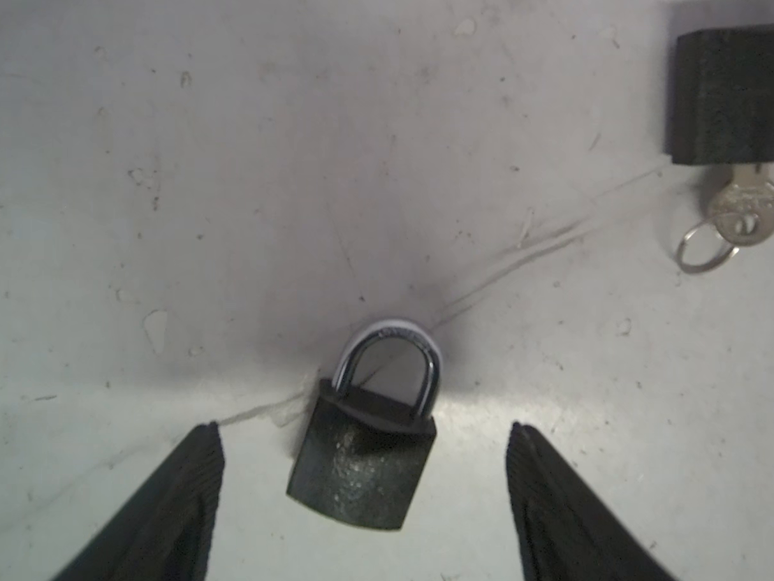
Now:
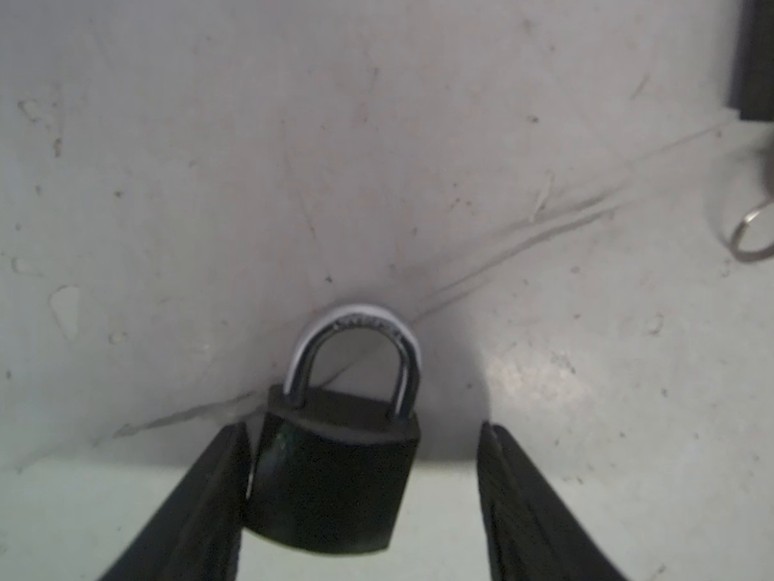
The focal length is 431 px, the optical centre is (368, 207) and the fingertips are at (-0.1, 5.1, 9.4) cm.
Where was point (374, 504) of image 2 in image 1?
[398, 487]
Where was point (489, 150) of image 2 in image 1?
[482, 193]
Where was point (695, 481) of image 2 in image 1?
[673, 463]
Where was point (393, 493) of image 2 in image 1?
[412, 478]
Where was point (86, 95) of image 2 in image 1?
[178, 164]
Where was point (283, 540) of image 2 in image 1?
[334, 509]
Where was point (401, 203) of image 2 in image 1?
[417, 237]
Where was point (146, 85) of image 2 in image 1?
[223, 155]
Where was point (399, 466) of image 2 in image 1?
[418, 455]
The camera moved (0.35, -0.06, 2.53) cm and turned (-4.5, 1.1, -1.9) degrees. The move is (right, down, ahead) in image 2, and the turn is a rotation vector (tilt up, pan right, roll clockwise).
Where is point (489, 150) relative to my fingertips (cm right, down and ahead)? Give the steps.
In image 1: (482, 193)
Lens distortion: small
With the camera's turn undone = (482, 193) rotated by (4.5, -1.1, 1.9) degrees = (475, 163)
Disparity in x = 475 - 489 = -14 px
Pixels from centre = 475 - 368 = 107 px
Depth = (focal length * move right - pixels from centre * move ahead) / disparity = (431 * 0.35 - 107 * 2.53) / (-14) = (150.85 - 270.71) / (-14) = -119.86 / (-14) = 8.6 cm
Right of the camera = (x - centre x) * depth / focal length = (489 - 368) * 8.6 / 431 = 2.4 cm
Down from the camera = (y - centre y) * depth / focal length = (150 - 207) * 8.6 / 431 = -1.1 cm
Offset = (right, down, depth) - fingertips = (2.4, -1.1, 8.6) - (-0.1, 5.1, 9.4) = (2.5, -6.2, -0.8) cm
Between the fingers? no
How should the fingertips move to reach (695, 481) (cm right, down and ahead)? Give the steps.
In image 1: (673, 463)
Lens distortion: small
With the camera's turn undone = (673, 463) rotated by (4.5, -1.1, 1.9) degrees = (641, 425)
Disparity in y = 425 - 481 = -56 px
Pixels from centre = 425 - 207 = 218 px
Depth = (focal length * move down - pixels from centre * move ahead) / disparity = (431 * (-0.06) - 218 * 2.53) / (-56) = (-25.86 - 551.54) / (-56) = -577.4 / (-56) = 10.3 cm
Right of the camera: about 7.8 cm
Down from the camera: about 6.1 cm
Offset = (right, down, depth) - fingertips = (7.8, 6.1, 10.3) - (-0.1, 5.1, 9.4) = (7.9, 1.0, 0.9) cm
Between the fingers? no
